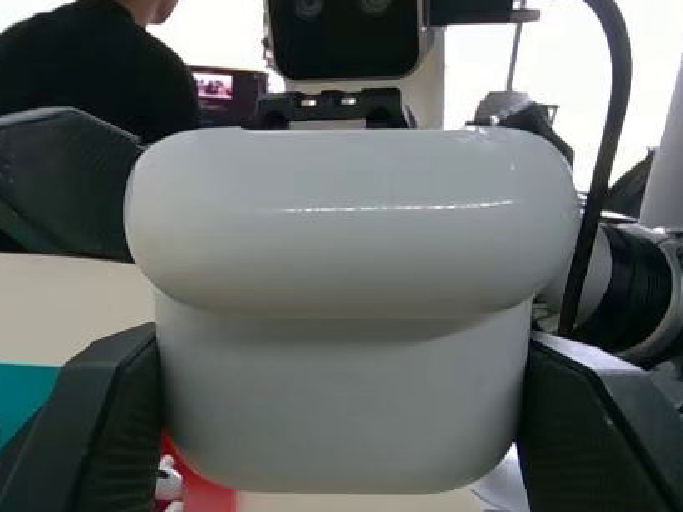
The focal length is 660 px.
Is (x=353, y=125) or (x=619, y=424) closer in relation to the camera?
(x=619, y=424)

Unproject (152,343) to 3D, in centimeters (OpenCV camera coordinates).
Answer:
(-2.6, 1.2, 8.8)

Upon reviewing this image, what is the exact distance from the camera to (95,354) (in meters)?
0.083

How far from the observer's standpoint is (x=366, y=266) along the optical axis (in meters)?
0.074

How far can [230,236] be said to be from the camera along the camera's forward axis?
0.073 m

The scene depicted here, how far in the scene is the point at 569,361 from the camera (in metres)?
0.083

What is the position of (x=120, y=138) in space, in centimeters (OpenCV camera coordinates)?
(-4.5, -2.4, 13.3)

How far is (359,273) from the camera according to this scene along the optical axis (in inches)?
2.92

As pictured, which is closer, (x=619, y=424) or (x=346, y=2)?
(x=619, y=424)

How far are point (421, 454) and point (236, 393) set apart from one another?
0.026 metres

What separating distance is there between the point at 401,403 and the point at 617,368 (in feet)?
0.087

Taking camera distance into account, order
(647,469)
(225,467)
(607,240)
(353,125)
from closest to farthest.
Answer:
(647,469)
(225,467)
(353,125)
(607,240)

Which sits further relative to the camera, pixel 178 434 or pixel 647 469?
pixel 178 434

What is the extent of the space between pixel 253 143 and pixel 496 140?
2.9 cm

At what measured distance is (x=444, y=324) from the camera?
0.271 ft

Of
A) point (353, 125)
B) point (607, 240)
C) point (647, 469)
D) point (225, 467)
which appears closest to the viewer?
point (647, 469)

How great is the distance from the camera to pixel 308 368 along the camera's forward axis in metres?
0.083

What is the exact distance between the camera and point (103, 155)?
4.91 inches

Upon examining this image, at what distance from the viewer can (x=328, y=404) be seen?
0.277 feet

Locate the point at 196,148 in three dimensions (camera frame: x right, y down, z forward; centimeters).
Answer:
(-1.8, -1.3, 7.9)

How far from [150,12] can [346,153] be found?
104.1 centimetres

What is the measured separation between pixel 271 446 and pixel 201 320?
20 millimetres

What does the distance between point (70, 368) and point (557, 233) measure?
2.38 inches
